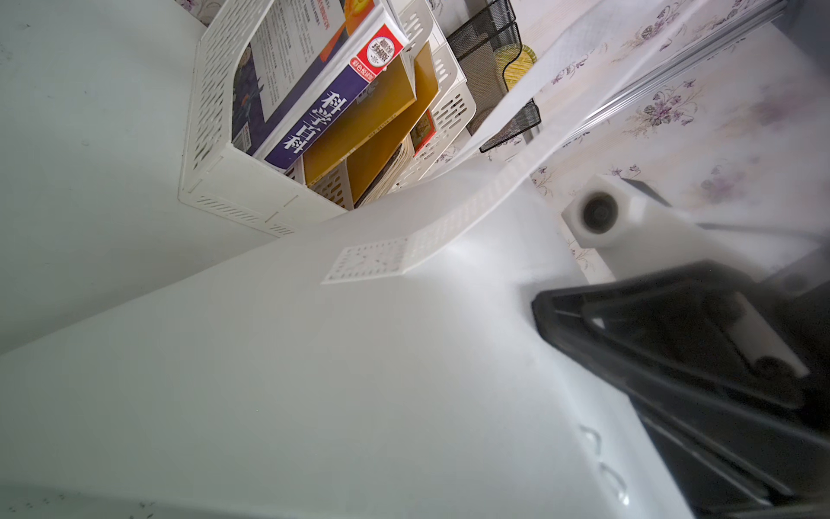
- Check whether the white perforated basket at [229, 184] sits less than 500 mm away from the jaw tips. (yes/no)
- yes
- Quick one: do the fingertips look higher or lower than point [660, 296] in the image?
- lower
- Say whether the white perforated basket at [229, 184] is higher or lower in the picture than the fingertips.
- higher
